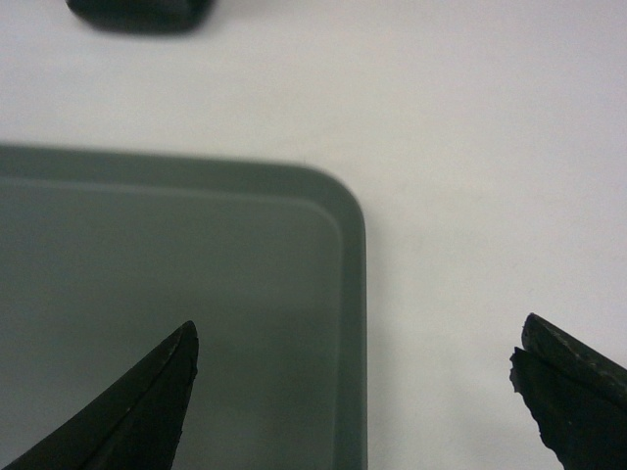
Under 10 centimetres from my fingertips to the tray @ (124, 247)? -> No
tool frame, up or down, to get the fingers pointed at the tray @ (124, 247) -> Down
